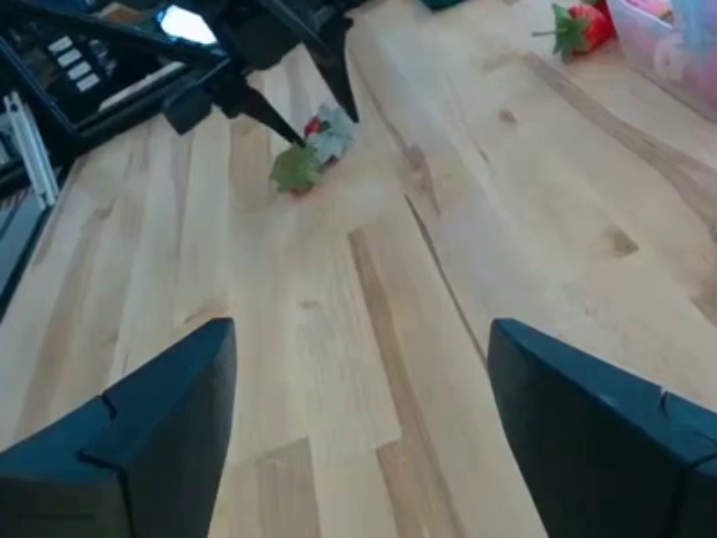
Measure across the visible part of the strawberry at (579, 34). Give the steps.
Actual size ≈ 4.0 cm
Opposite edges: (552, 9), (595, 48)
Size in pixels = √((595 - 552)² + (48 - 9)²) = 58 px
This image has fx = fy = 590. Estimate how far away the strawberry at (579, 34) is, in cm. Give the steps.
Distance = focal length · actual size / size in pixels = 590 · 4.0 / 58 = 40.7 cm
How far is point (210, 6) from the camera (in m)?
0.365
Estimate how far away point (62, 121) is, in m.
0.739
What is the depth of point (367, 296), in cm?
32.7
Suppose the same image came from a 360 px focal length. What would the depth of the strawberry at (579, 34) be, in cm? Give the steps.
Distance = focal length · actual size / size in pixels = 360 · 4.0 / 58 = 24.8 cm
